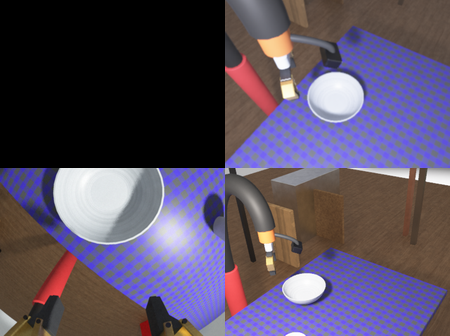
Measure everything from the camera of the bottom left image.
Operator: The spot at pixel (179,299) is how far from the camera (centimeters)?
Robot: 34.5
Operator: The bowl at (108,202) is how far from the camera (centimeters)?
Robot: 20.3
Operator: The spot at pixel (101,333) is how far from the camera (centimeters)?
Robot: 223.0
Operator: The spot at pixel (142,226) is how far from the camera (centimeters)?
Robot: 18.4
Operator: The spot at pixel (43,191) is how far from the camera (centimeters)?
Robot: 18.8
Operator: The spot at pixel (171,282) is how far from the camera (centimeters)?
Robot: 30.2
